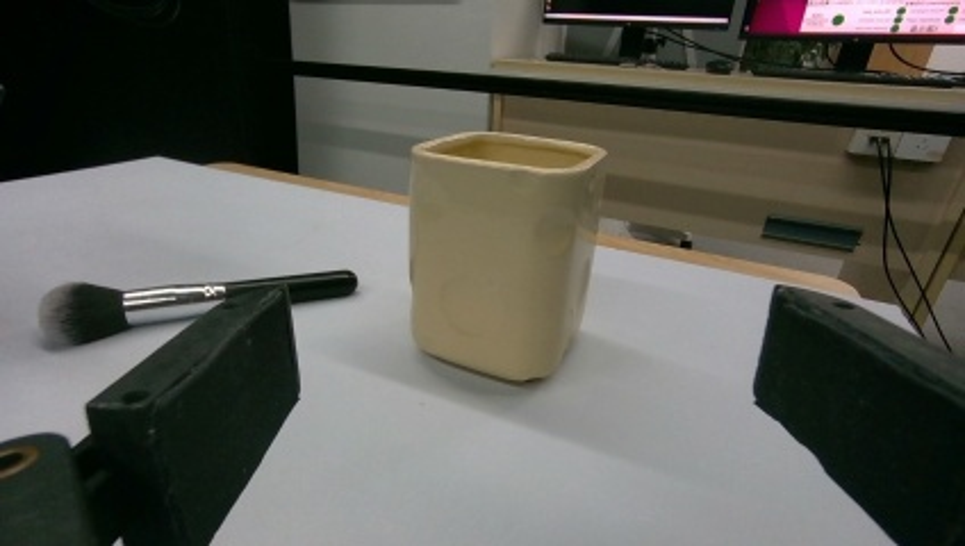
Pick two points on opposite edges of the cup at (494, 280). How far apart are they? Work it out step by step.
Real span ~ 13.0 cm
Endpoints: (485, 372), (511, 135)
Span in pixels = sqrt((511 - 485)**2 + (372 - 135)**2) = 238 px
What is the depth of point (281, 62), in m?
1.445
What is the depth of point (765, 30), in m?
1.444
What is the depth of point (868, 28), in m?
1.311
